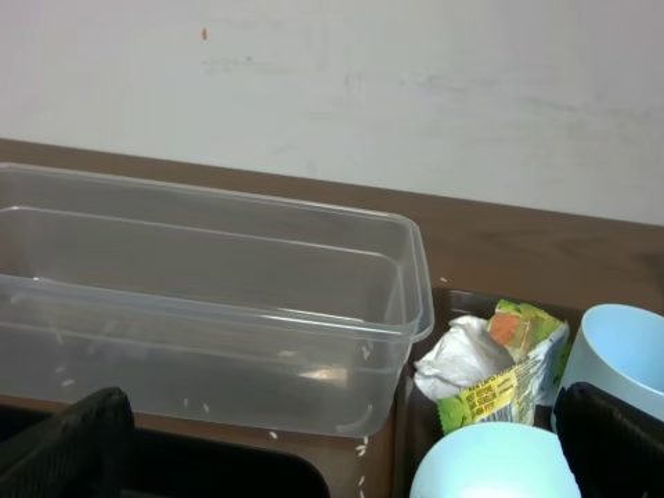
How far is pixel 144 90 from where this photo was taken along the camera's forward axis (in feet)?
1.909

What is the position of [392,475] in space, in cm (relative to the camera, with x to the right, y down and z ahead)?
(3.5, 13.1, 25.7)

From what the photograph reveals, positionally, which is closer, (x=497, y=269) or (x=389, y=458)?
(x=389, y=458)

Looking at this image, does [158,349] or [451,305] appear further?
[451,305]

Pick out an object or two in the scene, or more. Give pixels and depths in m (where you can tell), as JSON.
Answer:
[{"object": "light blue cup", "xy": [641, 363], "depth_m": 0.274}, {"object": "clear tub", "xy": [165, 299]}]

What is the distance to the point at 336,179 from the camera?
0.616 meters

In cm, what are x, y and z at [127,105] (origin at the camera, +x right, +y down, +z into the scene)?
(-26.6, -18.7, 59.3)

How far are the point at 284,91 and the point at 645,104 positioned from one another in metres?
0.442

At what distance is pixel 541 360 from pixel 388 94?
0.386 meters

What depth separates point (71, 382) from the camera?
27.7cm

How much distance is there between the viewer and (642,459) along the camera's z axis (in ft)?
0.226

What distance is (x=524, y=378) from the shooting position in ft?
0.877

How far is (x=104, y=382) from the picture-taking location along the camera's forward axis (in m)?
0.276

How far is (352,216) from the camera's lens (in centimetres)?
33.2

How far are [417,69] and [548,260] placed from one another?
27.2 centimetres

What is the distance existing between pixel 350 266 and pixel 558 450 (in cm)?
18.4

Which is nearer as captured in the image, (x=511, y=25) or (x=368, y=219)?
(x=368, y=219)

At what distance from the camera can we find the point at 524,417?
270mm
